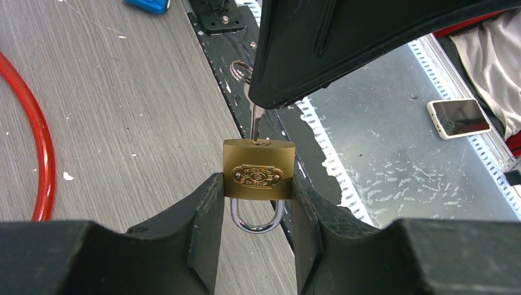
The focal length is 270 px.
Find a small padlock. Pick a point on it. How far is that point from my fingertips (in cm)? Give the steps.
Where the fingertips would meet: pixel (254, 181), depth ~ 14.9 cm
Small padlock: pixel (259, 160), depth ~ 13.3 cm
Ahead = object depth - fingertip depth = 13.3 - 14.9 = -1.6 cm
Right of the fingertips ~ 0.3 cm
Down from the fingertips ~ -1.2 cm
Straight-line distance = sqrt(ahead**2 + right**2 + down**2) = sqrt((-1.6)**2 + 0.3**2 + (-1.2)**2) = 2.0 cm
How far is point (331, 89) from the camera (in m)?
0.439
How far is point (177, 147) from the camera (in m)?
0.310
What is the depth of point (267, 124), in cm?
37.0
